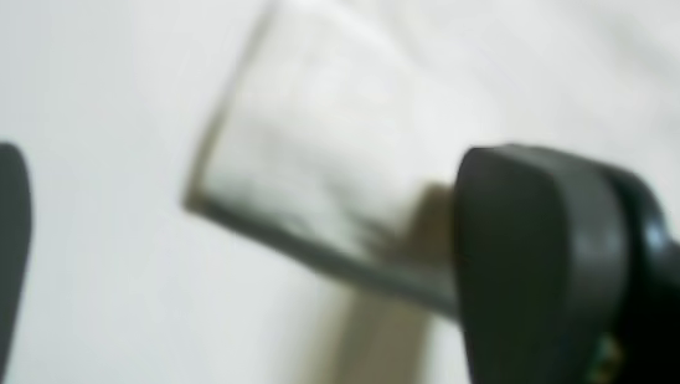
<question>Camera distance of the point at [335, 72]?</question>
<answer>13.5 cm</answer>
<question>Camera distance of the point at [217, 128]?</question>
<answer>13.6 cm</answer>
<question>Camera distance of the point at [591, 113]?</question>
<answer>13.6 cm</answer>
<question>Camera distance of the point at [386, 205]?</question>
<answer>13.5 cm</answer>
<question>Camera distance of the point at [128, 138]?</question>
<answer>13.6 cm</answer>
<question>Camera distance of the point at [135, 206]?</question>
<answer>13.6 cm</answer>
